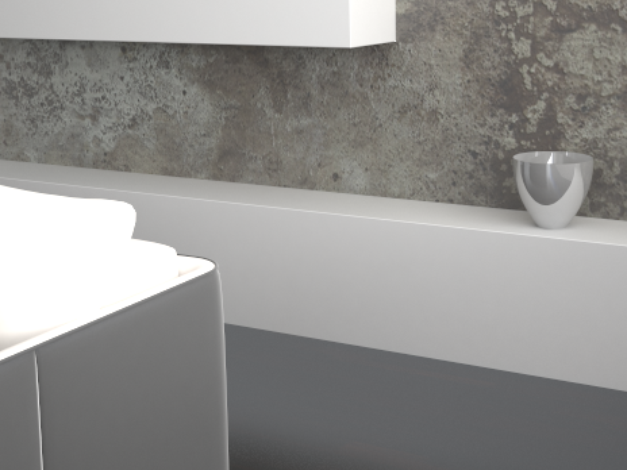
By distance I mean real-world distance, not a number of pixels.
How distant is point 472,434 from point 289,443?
0.43 metres

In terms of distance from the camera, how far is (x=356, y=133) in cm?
370

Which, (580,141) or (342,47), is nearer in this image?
(580,141)

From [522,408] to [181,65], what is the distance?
1.70 metres

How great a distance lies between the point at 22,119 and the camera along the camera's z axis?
4.42m

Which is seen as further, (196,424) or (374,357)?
(374,357)

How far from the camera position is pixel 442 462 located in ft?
8.90

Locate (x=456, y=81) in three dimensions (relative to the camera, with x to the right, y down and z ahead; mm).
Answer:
(422, -453, 3487)

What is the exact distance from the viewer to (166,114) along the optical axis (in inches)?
160

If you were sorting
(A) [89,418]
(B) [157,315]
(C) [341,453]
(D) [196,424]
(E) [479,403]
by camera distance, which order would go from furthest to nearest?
(E) [479,403]
(C) [341,453]
(D) [196,424]
(B) [157,315]
(A) [89,418]

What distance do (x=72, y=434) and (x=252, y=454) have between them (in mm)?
1284

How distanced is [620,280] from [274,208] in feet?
3.47

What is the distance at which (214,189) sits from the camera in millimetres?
3857

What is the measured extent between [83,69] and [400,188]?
51.4 inches

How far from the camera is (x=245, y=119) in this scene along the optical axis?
3.90 metres

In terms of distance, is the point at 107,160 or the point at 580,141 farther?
the point at 107,160

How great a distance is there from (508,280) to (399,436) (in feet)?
1.98

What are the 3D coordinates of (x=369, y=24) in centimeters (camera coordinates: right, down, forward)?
(16, -61, 341)

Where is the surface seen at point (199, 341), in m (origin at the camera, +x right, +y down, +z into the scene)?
(-0.17, 0.15, 1.77)

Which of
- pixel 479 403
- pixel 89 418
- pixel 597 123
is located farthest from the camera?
pixel 597 123

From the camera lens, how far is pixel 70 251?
1594 millimetres

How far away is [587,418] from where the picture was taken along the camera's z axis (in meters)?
2.95

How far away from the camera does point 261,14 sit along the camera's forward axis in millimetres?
3457
